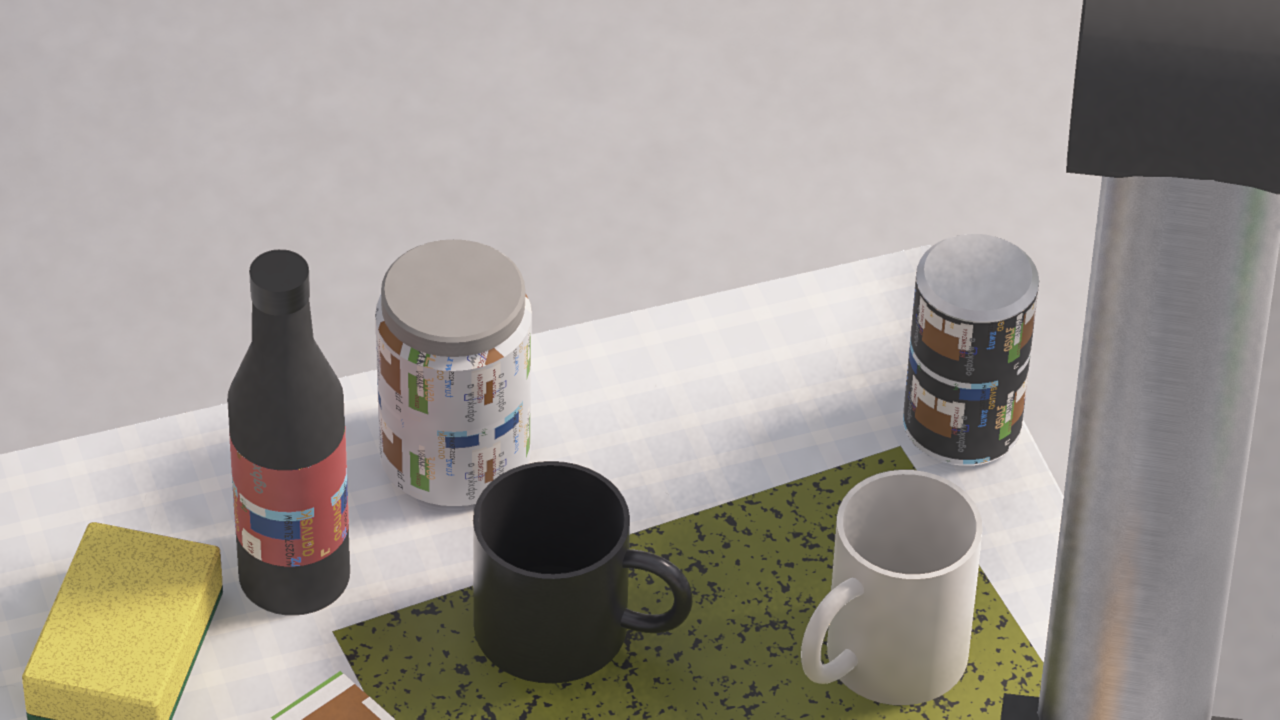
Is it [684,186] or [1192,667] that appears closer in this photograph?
[1192,667]

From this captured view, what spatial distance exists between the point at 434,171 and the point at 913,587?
134.4 centimetres

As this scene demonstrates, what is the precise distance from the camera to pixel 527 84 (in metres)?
3.723

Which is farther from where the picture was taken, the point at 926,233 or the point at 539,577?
the point at 926,233

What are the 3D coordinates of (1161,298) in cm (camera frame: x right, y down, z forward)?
(23.2, -2.7, 207.1)

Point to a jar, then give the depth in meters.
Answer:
[453,370], 2.442 meters

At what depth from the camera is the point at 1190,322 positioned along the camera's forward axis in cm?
207.5

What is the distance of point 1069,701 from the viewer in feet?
7.223

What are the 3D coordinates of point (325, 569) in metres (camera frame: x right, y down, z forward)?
(-0.166, 0.111, 2.455)

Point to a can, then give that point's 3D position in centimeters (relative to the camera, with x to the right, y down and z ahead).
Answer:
(970, 349), at (17.7, -0.6, 248.4)

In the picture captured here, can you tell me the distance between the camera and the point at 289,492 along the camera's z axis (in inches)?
94.51

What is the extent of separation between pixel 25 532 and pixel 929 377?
1.625ft

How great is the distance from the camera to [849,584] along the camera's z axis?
7.801 feet

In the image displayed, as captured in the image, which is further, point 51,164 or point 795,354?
point 51,164

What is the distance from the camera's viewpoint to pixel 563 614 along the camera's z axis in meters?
2.403

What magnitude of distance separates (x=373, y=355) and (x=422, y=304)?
1070mm

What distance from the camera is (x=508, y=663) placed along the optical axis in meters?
2.441

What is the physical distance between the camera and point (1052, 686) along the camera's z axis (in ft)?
7.260

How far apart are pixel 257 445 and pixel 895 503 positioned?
13.17 inches
